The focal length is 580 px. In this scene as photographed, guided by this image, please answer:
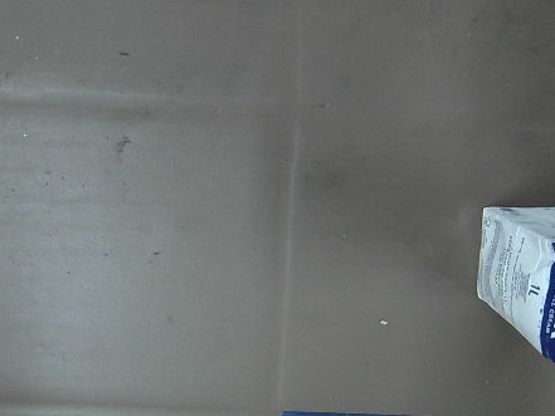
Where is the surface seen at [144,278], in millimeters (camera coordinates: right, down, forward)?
(-98, 52, 427)

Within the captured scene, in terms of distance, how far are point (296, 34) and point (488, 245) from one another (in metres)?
0.20

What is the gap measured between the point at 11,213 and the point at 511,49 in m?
0.37

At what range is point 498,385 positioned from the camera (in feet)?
1.48

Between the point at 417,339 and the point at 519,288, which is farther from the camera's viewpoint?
the point at 417,339

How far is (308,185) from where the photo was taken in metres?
0.42

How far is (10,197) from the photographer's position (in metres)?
0.41

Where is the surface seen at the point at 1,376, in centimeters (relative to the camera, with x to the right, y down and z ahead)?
(-21.0, 12.9, 43.6)

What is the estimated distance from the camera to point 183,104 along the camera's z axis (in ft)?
1.34

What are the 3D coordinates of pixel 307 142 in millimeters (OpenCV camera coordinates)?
(21, -46, 415)

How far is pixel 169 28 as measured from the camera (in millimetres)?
399

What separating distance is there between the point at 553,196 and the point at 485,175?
0.05 meters

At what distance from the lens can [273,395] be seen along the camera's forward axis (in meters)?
0.45

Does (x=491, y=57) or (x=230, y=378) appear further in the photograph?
(x=230, y=378)

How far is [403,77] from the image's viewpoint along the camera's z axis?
0.41 metres

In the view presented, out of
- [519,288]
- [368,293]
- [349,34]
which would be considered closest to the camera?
[519,288]

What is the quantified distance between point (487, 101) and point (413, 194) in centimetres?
8.1

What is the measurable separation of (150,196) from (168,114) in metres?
0.06

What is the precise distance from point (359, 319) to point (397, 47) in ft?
0.65

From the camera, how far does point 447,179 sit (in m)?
0.42

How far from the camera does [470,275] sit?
0.43m

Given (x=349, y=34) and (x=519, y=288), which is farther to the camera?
(x=349, y=34)

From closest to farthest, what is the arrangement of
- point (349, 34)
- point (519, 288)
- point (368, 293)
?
point (519, 288)
point (349, 34)
point (368, 293)
